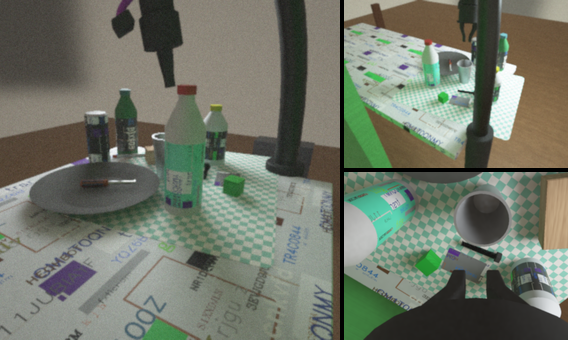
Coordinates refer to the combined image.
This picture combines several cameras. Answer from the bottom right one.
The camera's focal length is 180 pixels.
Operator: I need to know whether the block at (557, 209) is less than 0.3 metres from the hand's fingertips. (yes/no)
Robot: Yes.
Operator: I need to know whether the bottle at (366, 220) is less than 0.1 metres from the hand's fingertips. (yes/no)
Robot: No.
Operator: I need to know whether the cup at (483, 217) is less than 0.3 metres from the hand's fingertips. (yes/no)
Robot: Yes.
